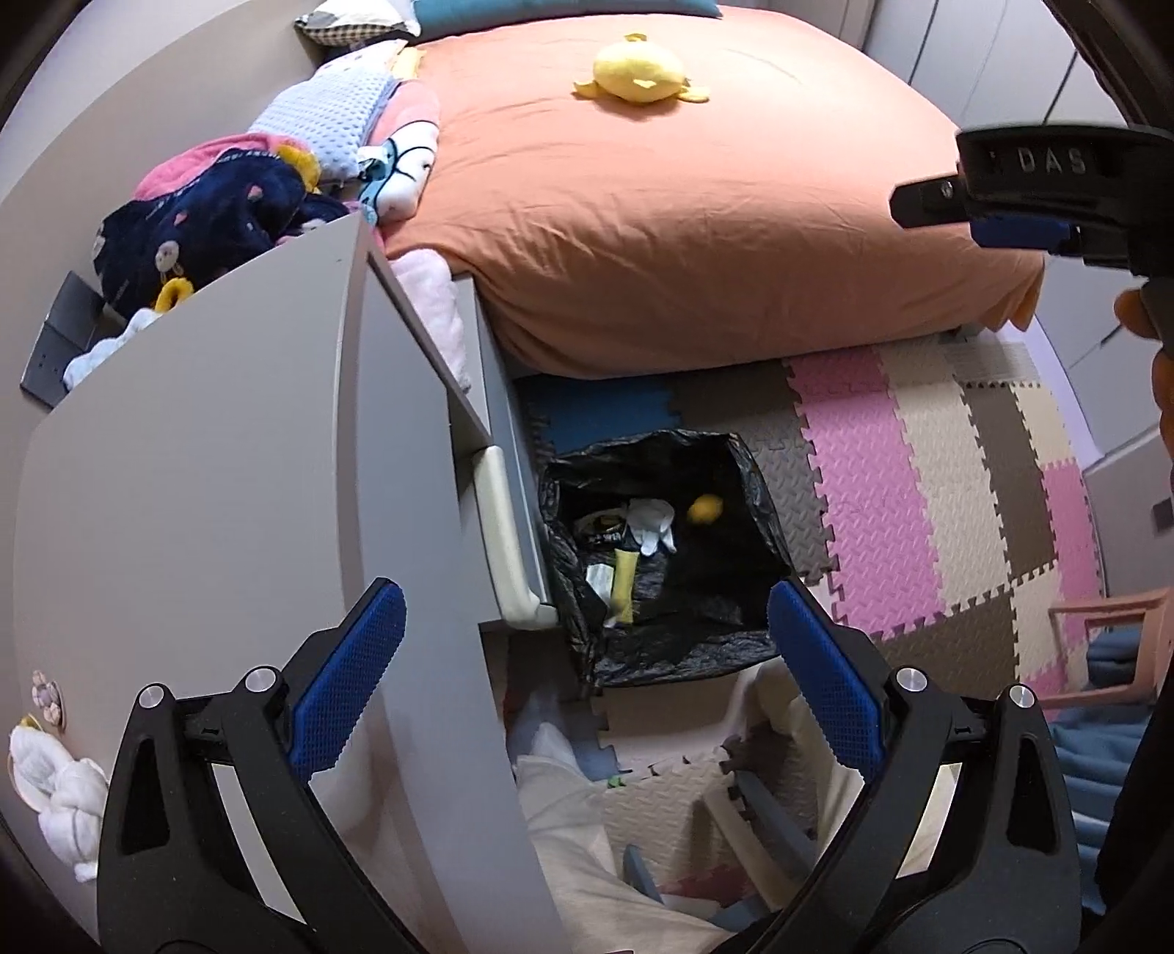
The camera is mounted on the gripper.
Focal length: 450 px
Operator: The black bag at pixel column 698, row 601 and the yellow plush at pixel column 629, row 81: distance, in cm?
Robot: 97.9 cm
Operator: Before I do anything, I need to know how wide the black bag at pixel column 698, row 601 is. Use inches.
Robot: 13.8 in
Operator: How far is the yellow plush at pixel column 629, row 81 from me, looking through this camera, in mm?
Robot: 614 mm
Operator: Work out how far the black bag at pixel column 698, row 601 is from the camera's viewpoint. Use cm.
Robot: 76.6 cm
